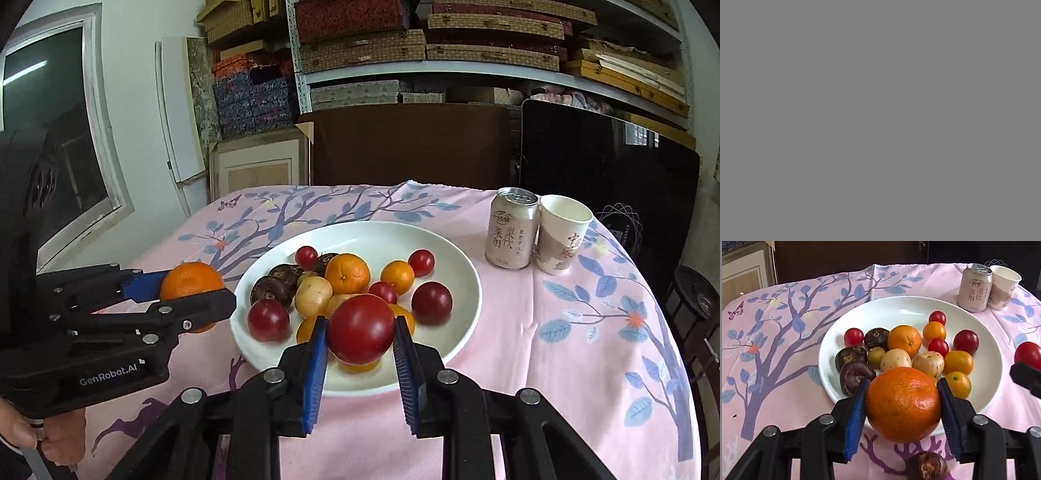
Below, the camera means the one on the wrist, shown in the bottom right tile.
**Question:** For this photo, is the dark fruit near (927, 469) or the large orange near (903, 404) closer to the camera? Return JSON.
**Answer:** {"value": "large orange"}

**Question:** How far does the pink cloth near (757, 380) lie from the point of view of this shot in inches? A rough figure will do. Return JSON.
**Answer:** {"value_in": 9}

**Question:** how far away is the large orange near (903, 404) from the white plate near (905, 309)
Answer in inches. A rough figure will do. Return JSON.
**Answer:** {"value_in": 11}

**Question:** From the camera, how far is the white plate near (905, 309) in inches? A rough figure will do. Return JSON.
**Answer:** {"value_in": 14}

